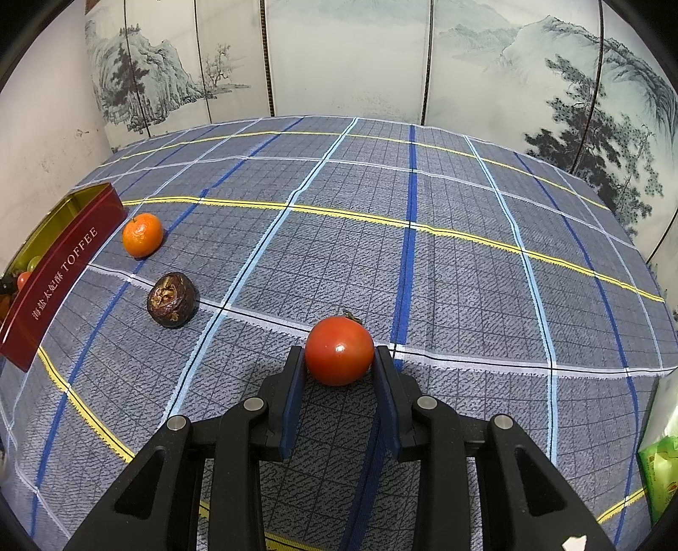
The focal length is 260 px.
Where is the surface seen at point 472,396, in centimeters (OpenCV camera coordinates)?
(7.0, 5.6, 11.2)

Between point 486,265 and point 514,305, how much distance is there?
0.04m

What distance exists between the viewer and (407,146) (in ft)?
1.05

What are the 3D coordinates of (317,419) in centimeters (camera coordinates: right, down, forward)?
(-0.9, 6.1, 11.0)

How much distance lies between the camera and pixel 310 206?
216 millimetres

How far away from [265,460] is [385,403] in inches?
1.76

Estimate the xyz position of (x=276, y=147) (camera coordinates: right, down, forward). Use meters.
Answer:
(-0.084, -0.196, 0.320)

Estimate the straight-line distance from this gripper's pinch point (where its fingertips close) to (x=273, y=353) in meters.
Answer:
0.04

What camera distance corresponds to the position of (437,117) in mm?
618

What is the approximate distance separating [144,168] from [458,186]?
1.661 ft

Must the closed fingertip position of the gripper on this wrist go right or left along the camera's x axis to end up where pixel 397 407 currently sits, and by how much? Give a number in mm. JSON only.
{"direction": "right", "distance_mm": 18}

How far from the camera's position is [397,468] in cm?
9.3

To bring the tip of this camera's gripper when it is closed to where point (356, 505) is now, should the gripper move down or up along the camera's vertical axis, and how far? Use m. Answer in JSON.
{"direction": "down", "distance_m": 0.057}

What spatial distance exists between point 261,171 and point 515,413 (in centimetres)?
31.8

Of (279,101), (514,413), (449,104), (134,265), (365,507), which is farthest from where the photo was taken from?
(279,101)

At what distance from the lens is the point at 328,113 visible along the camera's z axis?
0.70 m

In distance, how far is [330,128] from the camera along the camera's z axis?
0.38 m

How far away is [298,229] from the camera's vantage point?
0.20m

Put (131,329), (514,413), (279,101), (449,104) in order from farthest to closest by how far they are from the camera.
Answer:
(279,101) > (449,104) > (131,329) > (514,413)

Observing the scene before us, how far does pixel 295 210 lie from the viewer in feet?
0.70

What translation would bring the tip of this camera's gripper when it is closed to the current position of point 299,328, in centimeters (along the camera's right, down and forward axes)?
(-2.1, -1.4, 1.2)

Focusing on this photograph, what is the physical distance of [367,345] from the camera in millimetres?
109

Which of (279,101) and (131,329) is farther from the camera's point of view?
(279,101)

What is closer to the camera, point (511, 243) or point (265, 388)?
point (265, 388)

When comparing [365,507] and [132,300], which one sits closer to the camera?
[365,507]

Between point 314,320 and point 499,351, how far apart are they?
0.362 ft

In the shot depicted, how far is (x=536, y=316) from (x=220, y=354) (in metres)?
0.20
